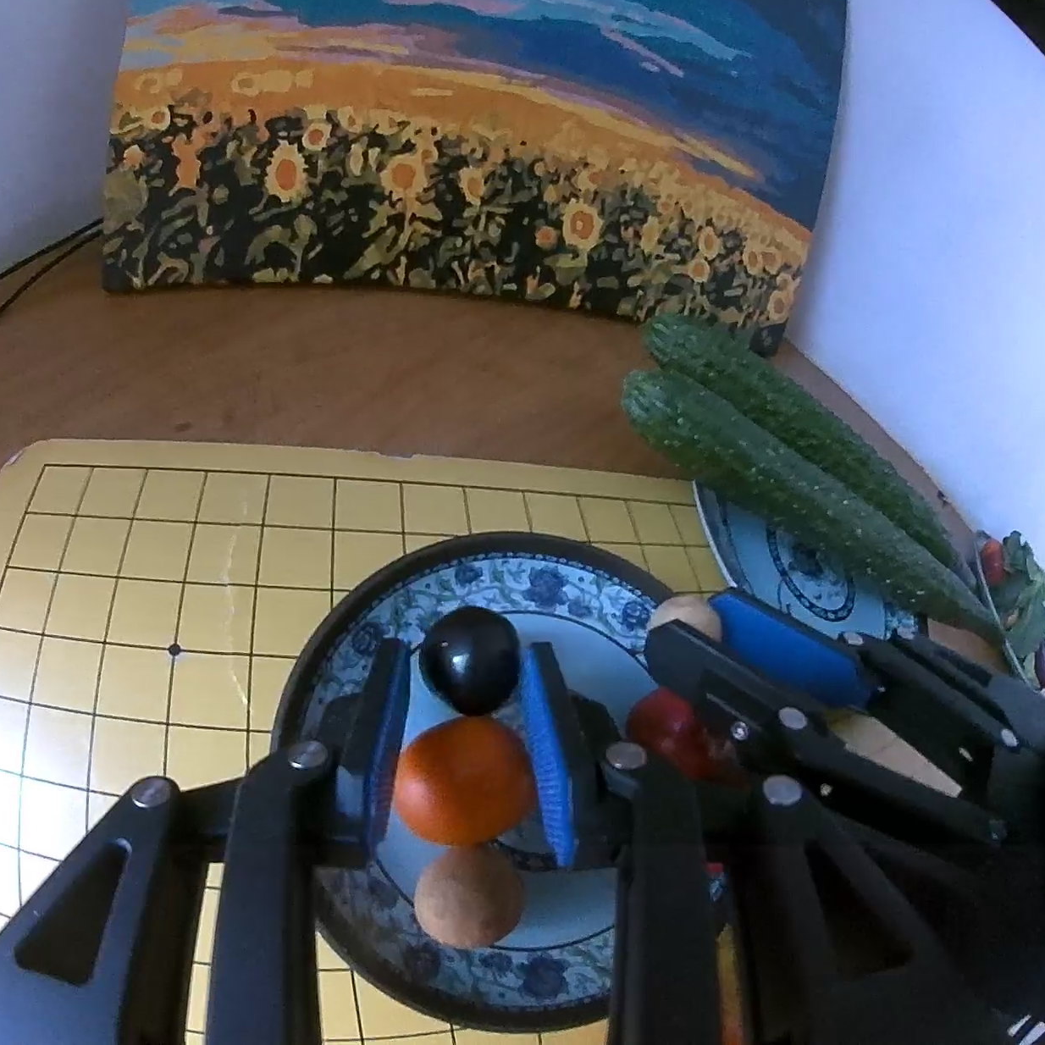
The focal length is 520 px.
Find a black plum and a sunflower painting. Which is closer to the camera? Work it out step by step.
Black plum: pixel (470, 660), depth: about 11.2 cm
Sunflower painting: pixel (468, 114), depth: about 21.7 cm
Comparison: 11.2 < 21.7
Answer: black plum
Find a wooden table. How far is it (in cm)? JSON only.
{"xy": [316, 368], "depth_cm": 22.0}
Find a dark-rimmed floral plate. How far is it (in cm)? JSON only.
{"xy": [553, 576], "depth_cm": 16.8}
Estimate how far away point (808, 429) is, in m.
0.21
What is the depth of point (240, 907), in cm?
4.5
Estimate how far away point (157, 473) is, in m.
0.16
